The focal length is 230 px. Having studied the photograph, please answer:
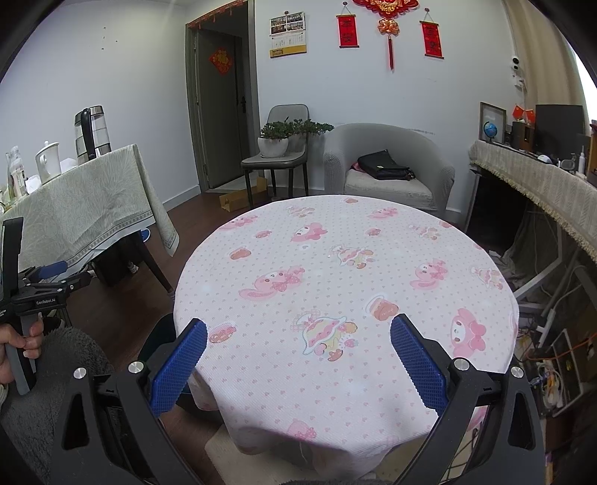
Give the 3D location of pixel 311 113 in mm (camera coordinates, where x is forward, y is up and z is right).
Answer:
(1557, 1070, 108)

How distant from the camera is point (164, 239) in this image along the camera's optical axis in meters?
0.73

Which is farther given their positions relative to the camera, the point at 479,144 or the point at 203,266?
the point at 479,144

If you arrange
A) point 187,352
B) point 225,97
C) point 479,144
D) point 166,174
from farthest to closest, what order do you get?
point 225,97 → point 166,174 → point 479,144 → point 187,352

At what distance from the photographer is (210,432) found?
48.3cm

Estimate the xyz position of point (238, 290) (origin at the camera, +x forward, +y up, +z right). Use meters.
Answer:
(0.266, -0.046, -0.071)

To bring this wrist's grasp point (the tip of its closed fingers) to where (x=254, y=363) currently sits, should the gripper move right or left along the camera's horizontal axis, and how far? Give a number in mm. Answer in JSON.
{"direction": "left", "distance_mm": 40}

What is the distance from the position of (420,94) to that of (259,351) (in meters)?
1.79

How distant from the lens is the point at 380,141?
4.525 feet

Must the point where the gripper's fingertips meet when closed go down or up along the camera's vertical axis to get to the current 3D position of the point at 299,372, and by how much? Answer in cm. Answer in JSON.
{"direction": "down", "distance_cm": 6.6}

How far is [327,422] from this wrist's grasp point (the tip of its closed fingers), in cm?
9.4

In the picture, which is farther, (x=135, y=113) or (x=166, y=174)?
(x=166, y=174)

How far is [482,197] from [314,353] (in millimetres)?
1577

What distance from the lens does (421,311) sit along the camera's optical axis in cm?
21.9

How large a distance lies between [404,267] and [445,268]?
0.07 meters

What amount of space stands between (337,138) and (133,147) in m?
1.03

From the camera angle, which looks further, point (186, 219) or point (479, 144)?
point (186, 219)

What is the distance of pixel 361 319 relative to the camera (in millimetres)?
219

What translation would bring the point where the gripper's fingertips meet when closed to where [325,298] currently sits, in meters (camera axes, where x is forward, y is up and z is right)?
(0.120, -0.016, 0.029)

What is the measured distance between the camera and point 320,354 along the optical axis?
189mm

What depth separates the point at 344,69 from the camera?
127.0 centimetres

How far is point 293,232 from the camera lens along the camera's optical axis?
1.243 ft

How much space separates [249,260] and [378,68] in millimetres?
1700

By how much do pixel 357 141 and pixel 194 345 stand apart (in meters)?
1.58

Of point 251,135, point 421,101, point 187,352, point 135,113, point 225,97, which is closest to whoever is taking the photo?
point 187,352

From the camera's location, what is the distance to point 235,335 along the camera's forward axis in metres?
0.21

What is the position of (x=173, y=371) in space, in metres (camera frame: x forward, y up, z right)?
(0.072, -0.047, -0.049)
